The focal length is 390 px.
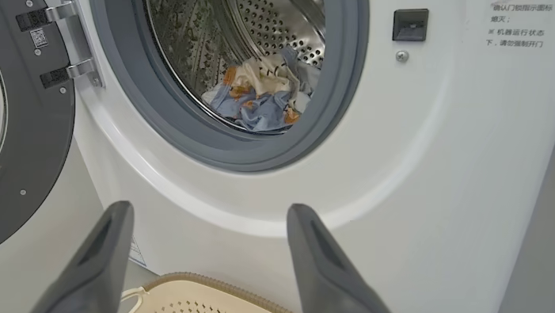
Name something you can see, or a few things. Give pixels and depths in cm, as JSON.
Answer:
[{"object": "washing machine", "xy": [450, 167], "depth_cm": 31.0}, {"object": "clothes", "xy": [260, 87], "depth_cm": 54.7}]

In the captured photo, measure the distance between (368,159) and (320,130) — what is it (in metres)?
0.05

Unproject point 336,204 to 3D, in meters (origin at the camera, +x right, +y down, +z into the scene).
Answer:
(0.055, 0.046, 0.398)

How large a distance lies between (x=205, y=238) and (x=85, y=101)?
257 millimetres

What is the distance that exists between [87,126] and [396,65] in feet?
1.44

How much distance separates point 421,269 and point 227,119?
0.30 metres

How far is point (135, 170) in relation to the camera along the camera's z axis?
0.53 metres

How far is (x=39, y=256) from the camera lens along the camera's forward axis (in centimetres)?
73.8

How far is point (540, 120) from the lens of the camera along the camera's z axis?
26.9 centimetres

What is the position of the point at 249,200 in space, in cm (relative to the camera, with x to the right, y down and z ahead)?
(-3.2, 5.2, 46.0)

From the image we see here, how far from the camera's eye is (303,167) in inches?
15.85

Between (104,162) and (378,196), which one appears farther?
(104,162)

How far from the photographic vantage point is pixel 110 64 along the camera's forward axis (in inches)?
18.30

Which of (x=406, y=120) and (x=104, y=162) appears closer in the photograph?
(x=406, y=120)

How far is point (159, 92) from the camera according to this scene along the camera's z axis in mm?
498

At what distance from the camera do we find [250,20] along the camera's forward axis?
0.69 metres

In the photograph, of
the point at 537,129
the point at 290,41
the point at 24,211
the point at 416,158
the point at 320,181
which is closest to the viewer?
the point at 537,129

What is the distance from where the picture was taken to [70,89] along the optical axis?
0.47m
